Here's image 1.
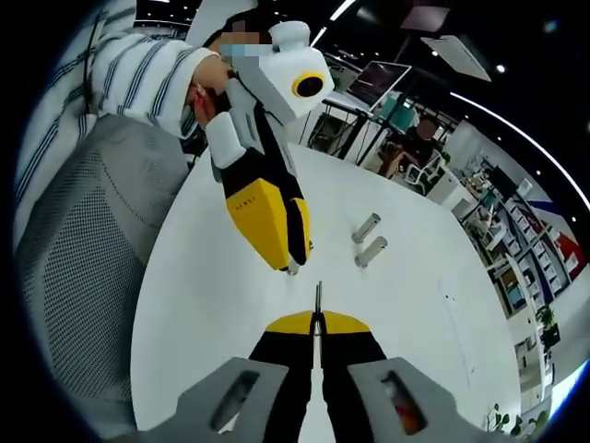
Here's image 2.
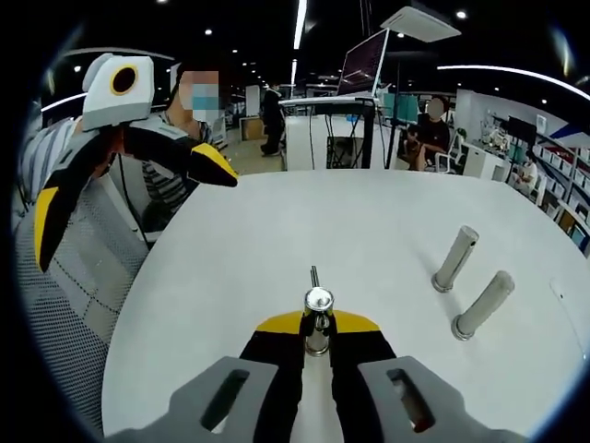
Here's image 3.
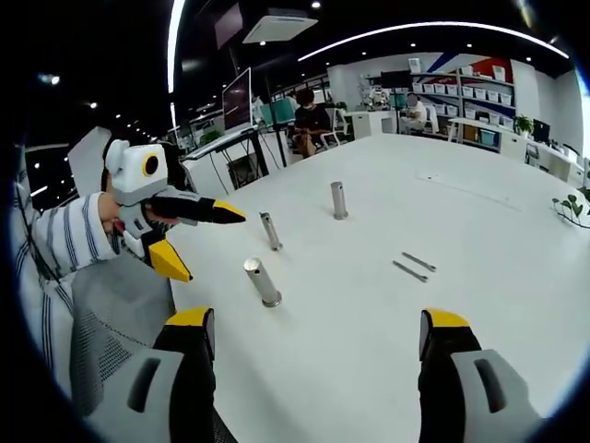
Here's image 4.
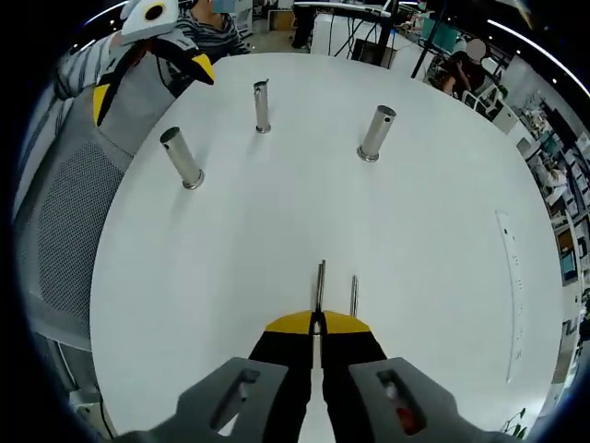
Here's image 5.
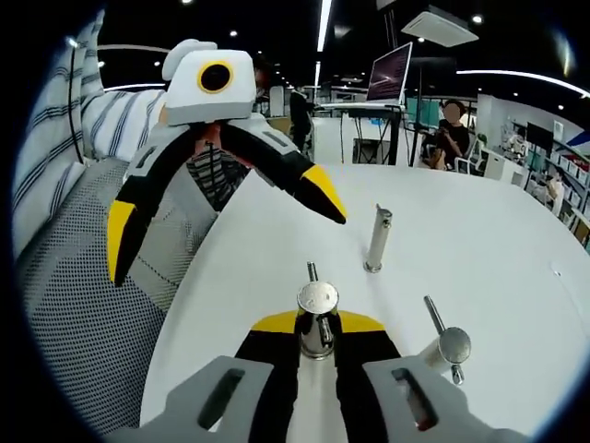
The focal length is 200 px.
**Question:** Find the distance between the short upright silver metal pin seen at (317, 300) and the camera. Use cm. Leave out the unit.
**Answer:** 8.6

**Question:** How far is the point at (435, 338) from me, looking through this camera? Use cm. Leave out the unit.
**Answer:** 11.1

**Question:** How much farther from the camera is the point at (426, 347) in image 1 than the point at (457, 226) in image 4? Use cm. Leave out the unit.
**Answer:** 6.5

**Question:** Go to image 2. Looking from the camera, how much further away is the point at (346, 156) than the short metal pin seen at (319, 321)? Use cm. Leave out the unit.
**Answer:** 194.2

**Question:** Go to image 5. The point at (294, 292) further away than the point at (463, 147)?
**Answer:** Nope

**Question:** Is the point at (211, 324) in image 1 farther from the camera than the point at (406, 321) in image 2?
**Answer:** Yep

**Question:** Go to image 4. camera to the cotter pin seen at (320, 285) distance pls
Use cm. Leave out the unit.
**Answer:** 14.2

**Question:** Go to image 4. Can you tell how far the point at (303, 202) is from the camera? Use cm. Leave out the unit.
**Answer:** 17.3

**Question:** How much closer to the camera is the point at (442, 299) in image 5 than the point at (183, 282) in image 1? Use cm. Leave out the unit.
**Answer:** 4.6

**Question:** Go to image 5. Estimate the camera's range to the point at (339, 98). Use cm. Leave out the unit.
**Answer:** 400.0

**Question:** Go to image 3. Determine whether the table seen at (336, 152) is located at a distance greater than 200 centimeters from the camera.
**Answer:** Nope

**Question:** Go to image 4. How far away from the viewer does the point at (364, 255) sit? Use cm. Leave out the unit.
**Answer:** 15.7

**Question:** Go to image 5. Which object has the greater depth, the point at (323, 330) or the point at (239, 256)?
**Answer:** point at (239, 256)

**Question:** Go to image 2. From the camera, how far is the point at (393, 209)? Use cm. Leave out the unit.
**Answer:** 27.8

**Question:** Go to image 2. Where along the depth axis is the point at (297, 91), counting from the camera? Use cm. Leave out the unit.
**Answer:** 396.3

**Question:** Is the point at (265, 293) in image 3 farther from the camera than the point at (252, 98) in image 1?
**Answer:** Yep

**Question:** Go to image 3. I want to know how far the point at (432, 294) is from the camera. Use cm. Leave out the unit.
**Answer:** 17.6

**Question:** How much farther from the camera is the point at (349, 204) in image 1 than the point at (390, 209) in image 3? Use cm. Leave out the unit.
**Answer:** 9.8

